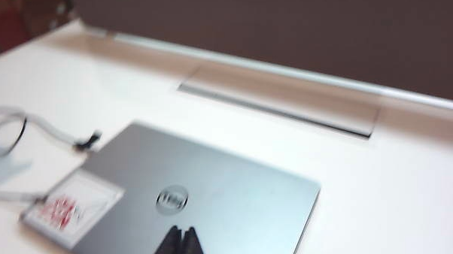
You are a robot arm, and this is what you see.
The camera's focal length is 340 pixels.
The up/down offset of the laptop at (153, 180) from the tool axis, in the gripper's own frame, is 250 mm down.
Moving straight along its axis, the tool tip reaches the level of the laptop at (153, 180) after 287 mm.
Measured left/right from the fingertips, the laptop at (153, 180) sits 85 mm to the left.
